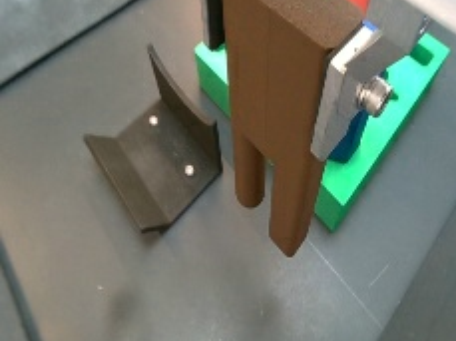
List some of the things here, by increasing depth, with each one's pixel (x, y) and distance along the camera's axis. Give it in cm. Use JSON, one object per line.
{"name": "blue plastic part", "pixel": [347, 146], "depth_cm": 30.2}
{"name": "black curved bracket", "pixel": [170, 154], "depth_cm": 37.8}

